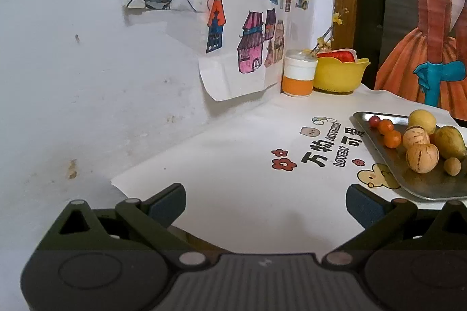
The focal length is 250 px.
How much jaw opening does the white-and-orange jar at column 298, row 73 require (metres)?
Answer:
Looks like 0.077 metres.
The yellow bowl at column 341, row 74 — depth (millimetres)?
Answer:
The depth is 631 millimetres.
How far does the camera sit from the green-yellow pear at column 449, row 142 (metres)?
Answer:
About 0.323 metres from the camera.
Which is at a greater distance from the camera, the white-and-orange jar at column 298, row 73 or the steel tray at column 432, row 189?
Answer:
It would be the white-and-orange jar.
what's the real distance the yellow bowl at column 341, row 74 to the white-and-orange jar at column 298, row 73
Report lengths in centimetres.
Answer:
Straight line: 12.8 centimetres.
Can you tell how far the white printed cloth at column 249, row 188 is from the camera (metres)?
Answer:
Depth: 0.254 metres.
